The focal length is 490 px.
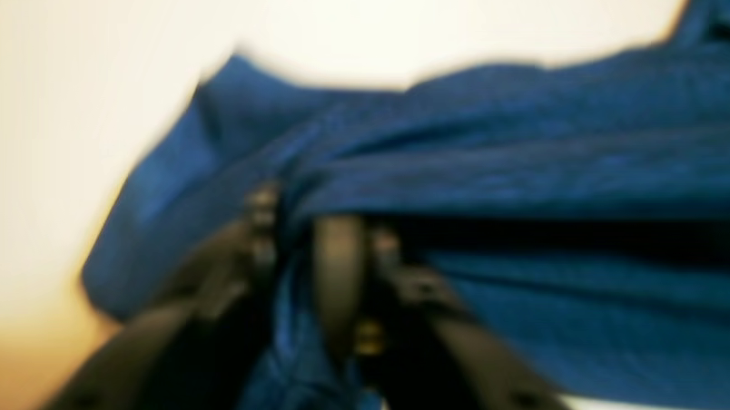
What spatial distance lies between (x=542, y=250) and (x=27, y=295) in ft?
0.567

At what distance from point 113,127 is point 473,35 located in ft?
0.458

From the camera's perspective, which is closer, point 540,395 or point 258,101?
point 540,395

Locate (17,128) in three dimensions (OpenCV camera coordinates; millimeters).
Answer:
(-133, -30, 177)

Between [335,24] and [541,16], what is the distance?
78mm

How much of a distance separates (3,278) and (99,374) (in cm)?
13.6

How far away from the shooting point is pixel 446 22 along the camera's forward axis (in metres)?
0.197

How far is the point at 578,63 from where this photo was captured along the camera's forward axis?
0.188m

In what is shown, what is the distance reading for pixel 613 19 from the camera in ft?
0.653

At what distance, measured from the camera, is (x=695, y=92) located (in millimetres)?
176

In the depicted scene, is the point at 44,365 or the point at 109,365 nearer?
the point at 109,365

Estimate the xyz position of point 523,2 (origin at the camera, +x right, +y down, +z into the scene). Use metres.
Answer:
(0.059, -0.077, 0.201)

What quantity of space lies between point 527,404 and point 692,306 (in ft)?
0.403

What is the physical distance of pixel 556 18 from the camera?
0.199 m

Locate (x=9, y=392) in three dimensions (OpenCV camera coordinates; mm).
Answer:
(-119, 63, 149)

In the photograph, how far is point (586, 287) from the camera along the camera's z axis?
157mm

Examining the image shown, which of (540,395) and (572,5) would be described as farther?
(572,5)

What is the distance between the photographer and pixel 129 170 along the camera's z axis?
173 millimetres

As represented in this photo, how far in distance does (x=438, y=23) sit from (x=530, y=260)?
3.84 inches

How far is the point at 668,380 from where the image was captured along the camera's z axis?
0.507ft

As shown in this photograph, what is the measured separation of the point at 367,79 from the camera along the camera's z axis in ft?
0.620
